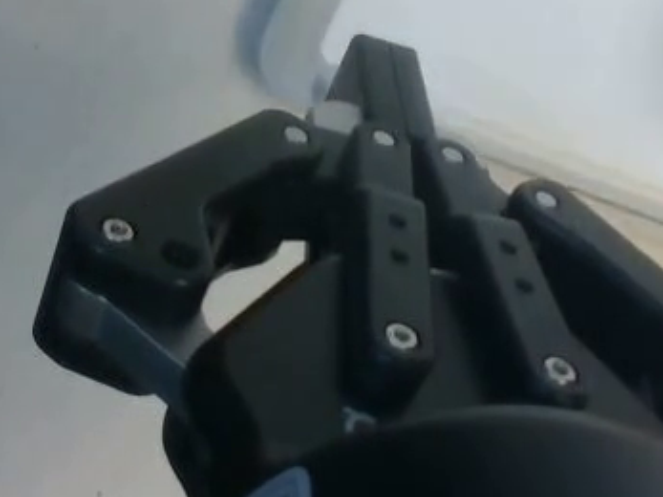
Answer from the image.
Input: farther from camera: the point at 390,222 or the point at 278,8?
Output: The point at 278,8.
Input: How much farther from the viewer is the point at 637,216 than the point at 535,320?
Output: 22.5 centimetres.
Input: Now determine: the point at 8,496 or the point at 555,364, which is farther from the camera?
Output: The point at 8,496.
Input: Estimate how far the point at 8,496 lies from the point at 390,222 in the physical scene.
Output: 34.3 centimetres.
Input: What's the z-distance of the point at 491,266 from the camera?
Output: 16.4 centimetres.
